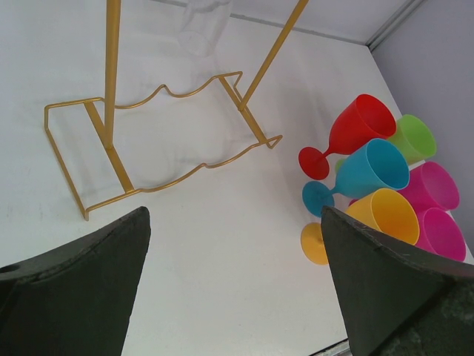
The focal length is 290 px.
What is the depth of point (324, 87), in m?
0.717
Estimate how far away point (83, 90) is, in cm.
45.1
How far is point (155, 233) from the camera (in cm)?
40.7
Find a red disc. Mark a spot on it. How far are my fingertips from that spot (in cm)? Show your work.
Where the fingertips would meet: at (234, 214), depth ≈ 14.9 cm
Red disc: at (315, 165), depth ≈ 58.7 cm
Forward = object depth - fingertip depth = 58.7 - 14.9 = 43.8 cm
Right of the fingertips ≈ 15.7 cm
Down from the fingertips ≈ -4.6 cm
Distance = sqrt(forward^2 + right^2 + down^2) = sqrt(43.8^2 + 15.7^2 + (-4.6)^2) = 46.8 cm
